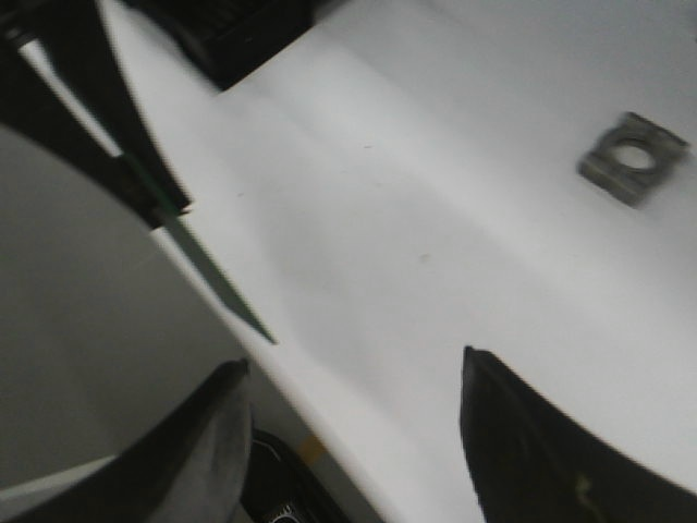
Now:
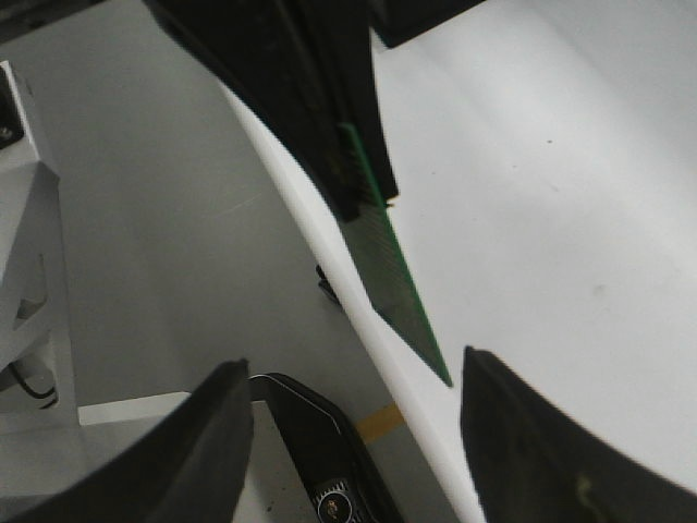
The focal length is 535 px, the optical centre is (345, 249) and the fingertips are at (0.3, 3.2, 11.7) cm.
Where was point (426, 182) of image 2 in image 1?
[270, 197]
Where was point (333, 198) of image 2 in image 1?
[138, 213]
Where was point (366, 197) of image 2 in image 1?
[162, 208]
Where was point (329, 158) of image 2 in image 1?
[121, 182]
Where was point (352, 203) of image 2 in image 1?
[154, 214]
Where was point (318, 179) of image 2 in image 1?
[119, 199]
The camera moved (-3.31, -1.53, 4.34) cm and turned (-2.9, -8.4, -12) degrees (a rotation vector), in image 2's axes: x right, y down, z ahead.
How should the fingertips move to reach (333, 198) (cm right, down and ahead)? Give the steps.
Same point in image 1: (138, 213)
Lens distortion: small
Corrected for the turn = (138, 213) rotated by (2.9, 8.4, 12) degrees = (237, 155)
Parallax in x = 237 − 333 = -96 px
Pixels from centre = 237 − 345 = -108 px
Depth = (focal length × move right − pixels from centre × move ahead) ÷ parallax = (535 × (-3.31) − (-108) × 4.34) ÷ (-96) = (-1770.85 − (-468.72)) ÷ (-96) = -1302.13 ÷ (-96) = 13.6 cm
Right of the camera = (x − centre x) × depth ÷ focal length = (333 − 345) × 13.6 ÷ 535 = -0.3 cm
Down from the camera = (y − centre y) × depth ÷ focal length = (198 − 249) × 13.6 ÷ 535 = -1.3 cm
Offset = (right, down, depth) − fingertips = (-0.3, -1.3, 13.6) − (0.3, 3.2, 11.7) = (-0.6, -4.5, 1.9) cm
Is that point where the fingertips would close? no
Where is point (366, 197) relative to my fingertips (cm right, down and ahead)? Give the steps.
Same point in image 1: (162, 208)
Lens distortion: small
Corrected for the turn = (162, 208) rotated by (2.9, 8.4, 12) degrees = (259, 155)
Parallax in x = 259 − 366 = -107 px
Pixels from centre = 259 − 345 = -86 px
Depth = (focal length × move right − pixels from centre × move ahead) ÷ parallax = (535 × (-3.31) − (-86) × 4.34) ÷ (-107) = (-1770.85 − (-373.24)) ÷ (-107) = -1397.61 ÷ (-107) = 13.1 cm
Right of the camera = (x − centre x) × depth ÷ focal length = (366 − 345) × 13.1 ÷ 535 = 0.5 cm
Down from the camera = (y − centre y) × depth ÷ focal length = (197 − 249) × 13.1 ÷ 535 = -1.3 cm
Offset = (right, down, depth) − fingertips = (0.5, -1.3, 13.1) − (0.3, 3.2, 11.7) = (0.2, -4.5, 1.4) cm
Is that point where the fingertips would close? no
